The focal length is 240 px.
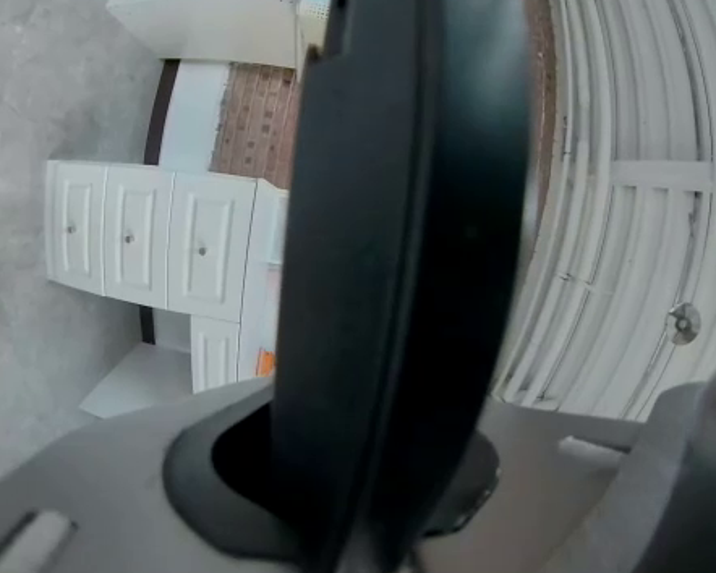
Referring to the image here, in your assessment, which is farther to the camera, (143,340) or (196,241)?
(143,340)

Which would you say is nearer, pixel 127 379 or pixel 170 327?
pixel 127 379

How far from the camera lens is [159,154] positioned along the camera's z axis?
0.877m

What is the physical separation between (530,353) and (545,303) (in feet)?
1.209

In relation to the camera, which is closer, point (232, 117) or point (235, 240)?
point (235, 240)

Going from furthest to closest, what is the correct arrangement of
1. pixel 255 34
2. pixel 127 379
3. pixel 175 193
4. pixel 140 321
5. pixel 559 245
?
pixel 559 245 > pixel 140 321 > pixel 127 379 > pixel 255 34 > pixel 175 193

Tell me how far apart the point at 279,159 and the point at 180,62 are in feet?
2.515

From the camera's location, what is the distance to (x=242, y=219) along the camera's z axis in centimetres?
55.0

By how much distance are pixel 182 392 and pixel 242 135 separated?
51.33 inches

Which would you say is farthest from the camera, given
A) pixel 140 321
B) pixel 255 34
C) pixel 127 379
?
pixel 140 321

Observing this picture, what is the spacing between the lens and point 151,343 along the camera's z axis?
117.1 cm

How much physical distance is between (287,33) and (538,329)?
2.170 meters

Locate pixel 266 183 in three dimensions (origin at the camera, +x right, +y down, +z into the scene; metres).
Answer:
(-0.230, -0.259, 0.555)

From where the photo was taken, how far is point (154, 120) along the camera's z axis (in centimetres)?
80.3

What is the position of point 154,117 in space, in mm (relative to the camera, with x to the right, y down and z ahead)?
(-1007, -826, 797)

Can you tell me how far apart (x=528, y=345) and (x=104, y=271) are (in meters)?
2.284

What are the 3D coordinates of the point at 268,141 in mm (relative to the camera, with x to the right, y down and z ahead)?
(-439, -716, 1027)

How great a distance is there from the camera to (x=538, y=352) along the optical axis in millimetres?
1595

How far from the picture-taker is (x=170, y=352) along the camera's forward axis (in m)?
1.177

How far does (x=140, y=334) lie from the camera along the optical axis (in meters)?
1.133

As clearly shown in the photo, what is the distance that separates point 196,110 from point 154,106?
240 millimetres

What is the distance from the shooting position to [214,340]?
2.076ft

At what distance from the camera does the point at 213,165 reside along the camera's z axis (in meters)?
0.996
